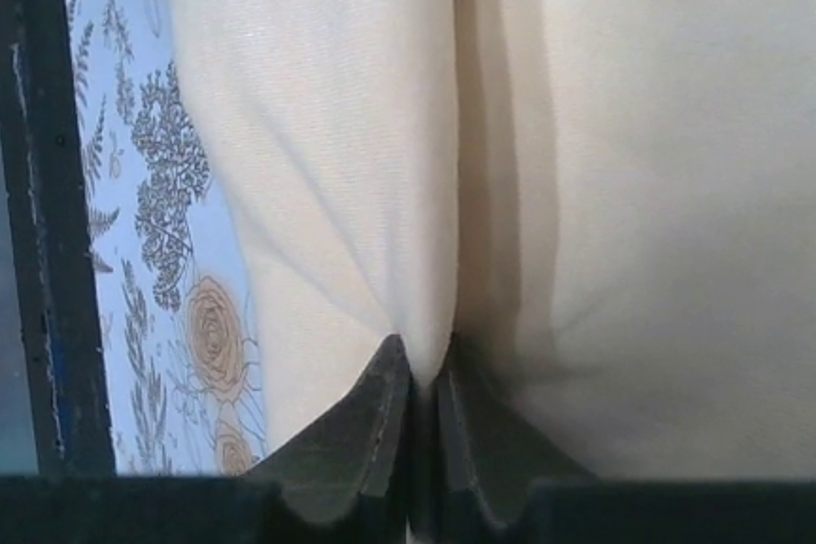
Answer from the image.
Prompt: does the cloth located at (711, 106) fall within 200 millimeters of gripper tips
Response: yes

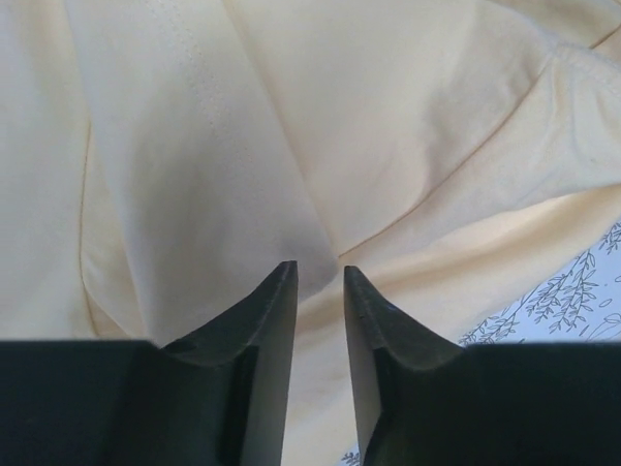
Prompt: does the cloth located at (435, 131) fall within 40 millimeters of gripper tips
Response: no

